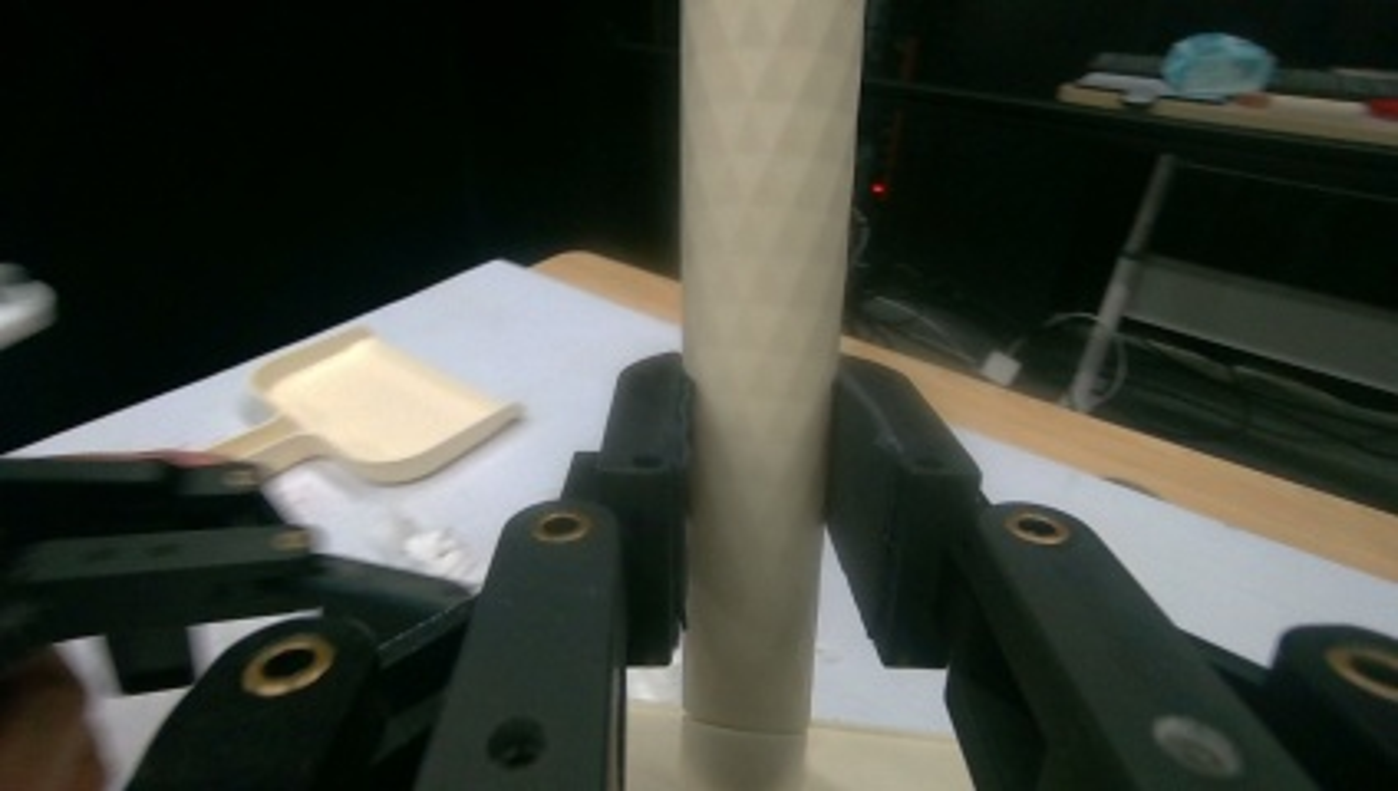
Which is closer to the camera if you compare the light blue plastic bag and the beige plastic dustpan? the beige plastic dustpan
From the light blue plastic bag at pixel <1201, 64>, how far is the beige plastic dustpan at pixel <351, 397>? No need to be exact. 48 inches
